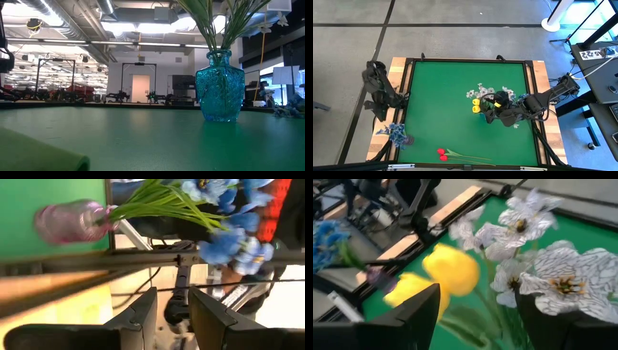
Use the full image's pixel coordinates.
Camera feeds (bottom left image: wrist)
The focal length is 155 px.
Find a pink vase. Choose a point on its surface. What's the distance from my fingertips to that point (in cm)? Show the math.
Where the fingertips would meet: pixel (168, 293), depth ~ 11.0 cm
Pink vase: pixel (71, 221), depth ~ 20.7 cm
Ahead = object depth - fingertip depth = 20.7 - 11.0 = 9.7 cm
Right of the fingertips ~ -12.1 cm
Down from the fingertips ~ -7.9 cm
Total distance = sqrt(ahead**2 + right**2 + down**2) = sqrt(9.7**2 + (-12.1)**2 + (-7.9)**2) = 17.4 cm
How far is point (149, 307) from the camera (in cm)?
7.5
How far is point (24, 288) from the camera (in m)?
0.23
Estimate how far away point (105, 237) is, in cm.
37.2
